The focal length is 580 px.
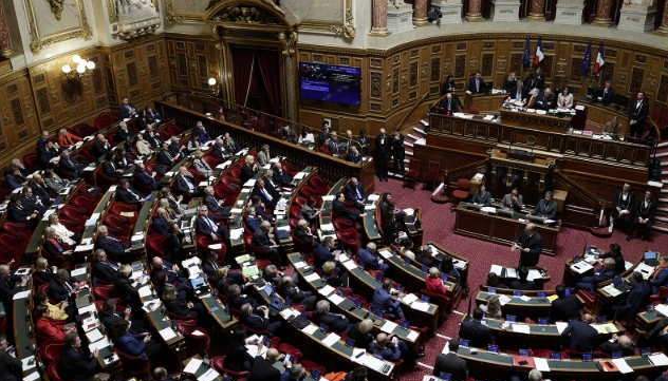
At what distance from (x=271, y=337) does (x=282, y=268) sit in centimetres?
299

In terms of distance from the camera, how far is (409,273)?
1173 centimetres

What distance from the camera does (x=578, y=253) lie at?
1428 cm

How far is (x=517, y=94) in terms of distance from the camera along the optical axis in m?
18.2

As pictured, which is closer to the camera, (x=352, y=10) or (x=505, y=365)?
(x=505, y=365)

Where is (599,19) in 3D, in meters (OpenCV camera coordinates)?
(8.69, -5.61, 19.00)

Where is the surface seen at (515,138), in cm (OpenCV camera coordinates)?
(520, -149, 1672)

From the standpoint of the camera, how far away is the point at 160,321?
32.1 feet

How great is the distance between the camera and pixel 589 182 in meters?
15.8

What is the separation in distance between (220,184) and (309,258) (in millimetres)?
3895

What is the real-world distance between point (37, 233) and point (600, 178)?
13.8m

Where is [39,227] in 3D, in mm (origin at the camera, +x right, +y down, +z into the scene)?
(-6185, 777, 12058)

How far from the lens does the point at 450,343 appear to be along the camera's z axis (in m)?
9.25

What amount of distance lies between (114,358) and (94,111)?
12306mm

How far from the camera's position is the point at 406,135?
1952 cm

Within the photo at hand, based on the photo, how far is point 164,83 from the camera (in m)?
21.6

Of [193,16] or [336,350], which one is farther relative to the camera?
[193,16]

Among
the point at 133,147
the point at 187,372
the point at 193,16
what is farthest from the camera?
the point at 193,16

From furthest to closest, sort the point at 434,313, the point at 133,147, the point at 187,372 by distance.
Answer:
the point at 133,147 > the point at 434,313 > the point at 187,372

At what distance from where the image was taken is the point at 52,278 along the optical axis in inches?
405

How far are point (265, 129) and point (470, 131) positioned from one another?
20.8 feet

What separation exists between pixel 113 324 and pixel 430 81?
1416 cm
